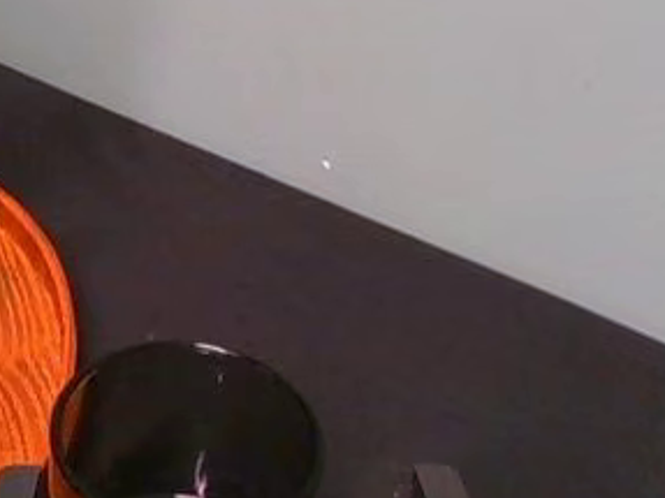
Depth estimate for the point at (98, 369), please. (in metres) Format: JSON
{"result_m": 0.235}

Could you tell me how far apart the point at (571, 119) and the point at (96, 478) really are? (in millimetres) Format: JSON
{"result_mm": 238}

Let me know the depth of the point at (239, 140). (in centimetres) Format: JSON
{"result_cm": 46.9}

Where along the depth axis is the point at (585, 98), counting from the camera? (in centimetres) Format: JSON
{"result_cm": 37.7}

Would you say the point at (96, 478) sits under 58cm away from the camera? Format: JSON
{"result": true}

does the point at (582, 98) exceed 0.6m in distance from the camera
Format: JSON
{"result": false}

